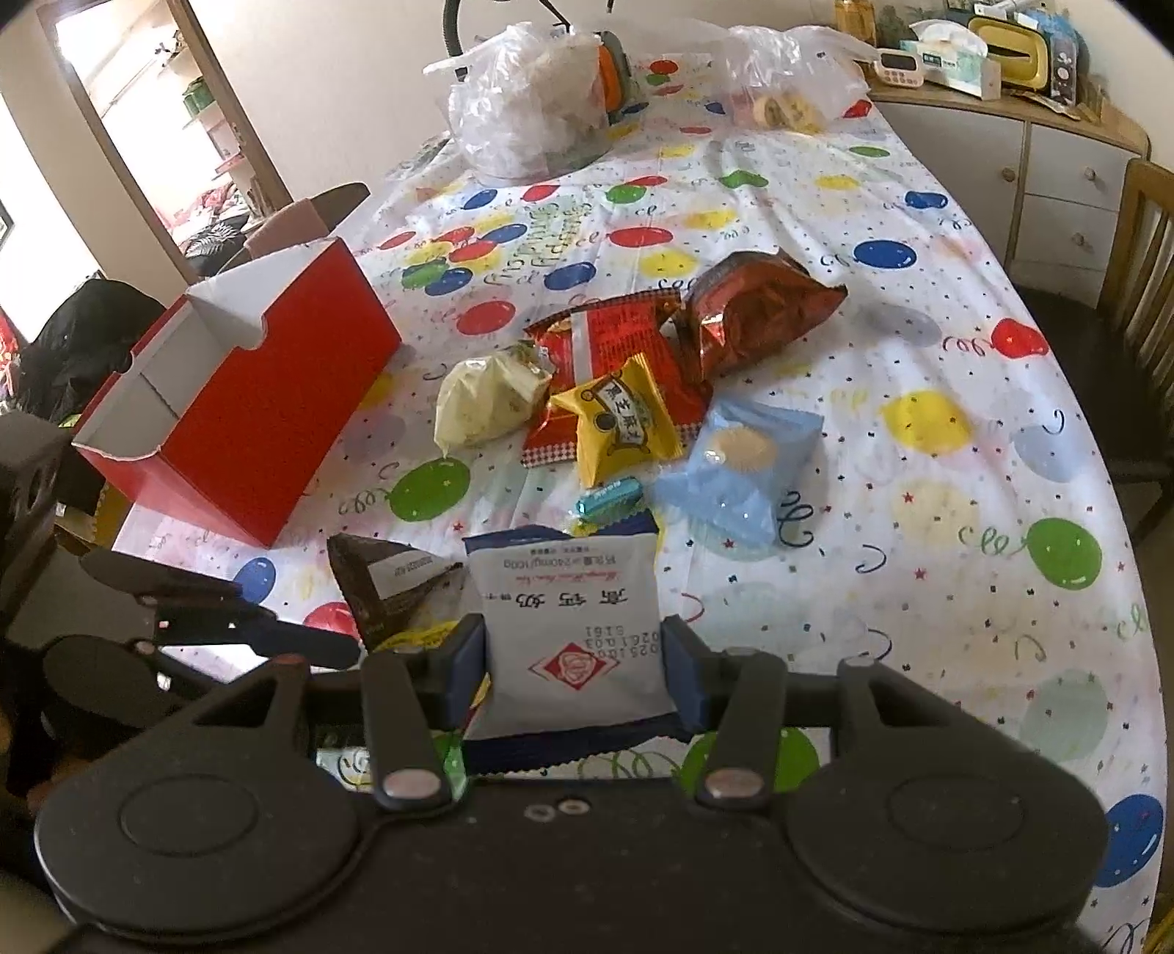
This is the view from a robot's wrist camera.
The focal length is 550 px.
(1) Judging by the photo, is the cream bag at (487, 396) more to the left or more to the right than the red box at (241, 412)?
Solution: Right
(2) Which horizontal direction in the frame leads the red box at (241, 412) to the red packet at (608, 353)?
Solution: Right
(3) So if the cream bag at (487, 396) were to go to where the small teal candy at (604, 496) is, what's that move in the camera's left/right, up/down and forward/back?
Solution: Right: 6.3 centimeters / down: 5.5 centimeters / back: 3.3 centimeters
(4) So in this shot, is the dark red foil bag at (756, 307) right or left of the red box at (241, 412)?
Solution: Right
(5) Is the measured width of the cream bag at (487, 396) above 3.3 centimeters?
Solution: Yes
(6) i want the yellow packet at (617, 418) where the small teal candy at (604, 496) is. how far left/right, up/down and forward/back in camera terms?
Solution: Left: 0.7 centimeters / down: 3.9 centimeters / back: 0.7 centimeters
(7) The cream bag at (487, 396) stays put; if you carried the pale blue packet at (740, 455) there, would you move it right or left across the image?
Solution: Left
